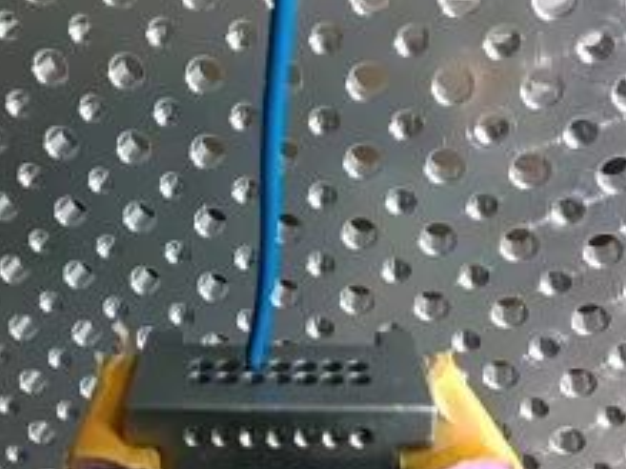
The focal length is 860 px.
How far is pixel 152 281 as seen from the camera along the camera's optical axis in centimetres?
24.4

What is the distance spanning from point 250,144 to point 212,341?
62mm

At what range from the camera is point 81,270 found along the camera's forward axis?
9.66 inches

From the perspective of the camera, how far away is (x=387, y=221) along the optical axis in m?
0.223

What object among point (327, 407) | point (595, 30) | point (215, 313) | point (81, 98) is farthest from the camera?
point (215, 313)

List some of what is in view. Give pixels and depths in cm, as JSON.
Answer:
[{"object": "connector", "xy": [281, 390], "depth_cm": 11.4}]

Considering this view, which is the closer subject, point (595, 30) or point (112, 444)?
point (112, 444)

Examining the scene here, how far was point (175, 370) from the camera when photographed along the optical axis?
0.392ft

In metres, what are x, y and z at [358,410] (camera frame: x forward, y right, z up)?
(0.111, 0.006, -0.023)

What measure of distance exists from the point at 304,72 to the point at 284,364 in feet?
0.342

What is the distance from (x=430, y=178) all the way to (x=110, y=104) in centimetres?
8.3

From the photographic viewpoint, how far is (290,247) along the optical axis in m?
0.230

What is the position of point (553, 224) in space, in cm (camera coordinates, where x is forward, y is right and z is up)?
(21.7, 5.9, 0.2)

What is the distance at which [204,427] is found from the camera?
112 mm

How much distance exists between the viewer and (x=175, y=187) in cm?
22.8

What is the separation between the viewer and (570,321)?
0.228 metres

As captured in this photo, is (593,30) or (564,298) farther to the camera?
(564,298)

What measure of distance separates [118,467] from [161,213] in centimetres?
12.6
